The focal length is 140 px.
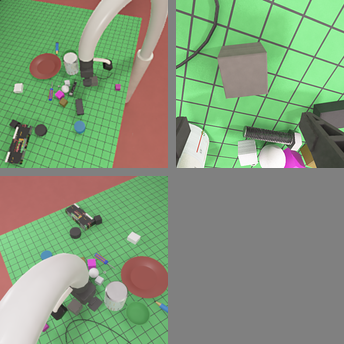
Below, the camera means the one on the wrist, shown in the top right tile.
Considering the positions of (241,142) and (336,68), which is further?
(241,142)

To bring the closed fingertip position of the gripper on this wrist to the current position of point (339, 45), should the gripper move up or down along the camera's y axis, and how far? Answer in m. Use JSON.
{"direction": "up", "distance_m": 0.074}

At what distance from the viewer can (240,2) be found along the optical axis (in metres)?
0.12

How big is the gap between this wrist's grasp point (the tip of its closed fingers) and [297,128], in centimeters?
12.4

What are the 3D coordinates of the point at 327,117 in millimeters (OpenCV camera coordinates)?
(86, 42, 182)

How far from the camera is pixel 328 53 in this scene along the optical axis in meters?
0.16

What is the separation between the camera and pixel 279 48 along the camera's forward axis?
149 millimetres

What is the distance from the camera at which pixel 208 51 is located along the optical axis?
13.9cm

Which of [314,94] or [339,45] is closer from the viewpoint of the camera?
[339,45]

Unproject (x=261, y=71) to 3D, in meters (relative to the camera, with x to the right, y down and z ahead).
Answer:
(0.001, -0.010, 0.116)

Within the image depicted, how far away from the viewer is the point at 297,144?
0.635 ft

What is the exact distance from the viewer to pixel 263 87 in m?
0.12

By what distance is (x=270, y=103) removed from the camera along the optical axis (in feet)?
0.60

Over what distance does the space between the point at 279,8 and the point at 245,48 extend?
0.05m

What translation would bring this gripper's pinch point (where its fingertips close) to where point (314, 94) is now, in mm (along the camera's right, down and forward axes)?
(84, -19, 69)

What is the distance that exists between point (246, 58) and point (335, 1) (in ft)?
0.34

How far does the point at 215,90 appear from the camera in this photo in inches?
6.41

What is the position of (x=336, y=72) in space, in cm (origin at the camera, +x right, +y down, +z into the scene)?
(9.3, -1.4, 17.4)

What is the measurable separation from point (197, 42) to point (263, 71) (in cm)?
7.5

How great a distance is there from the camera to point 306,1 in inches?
5.13

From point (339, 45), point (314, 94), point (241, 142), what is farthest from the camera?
point (241, 142)

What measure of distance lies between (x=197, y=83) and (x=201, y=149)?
0.08 metres

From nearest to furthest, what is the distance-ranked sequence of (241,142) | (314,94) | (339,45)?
(339,45), (314,94), (241,142)

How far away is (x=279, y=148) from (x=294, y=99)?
81mm

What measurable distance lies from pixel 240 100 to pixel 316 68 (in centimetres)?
10.0
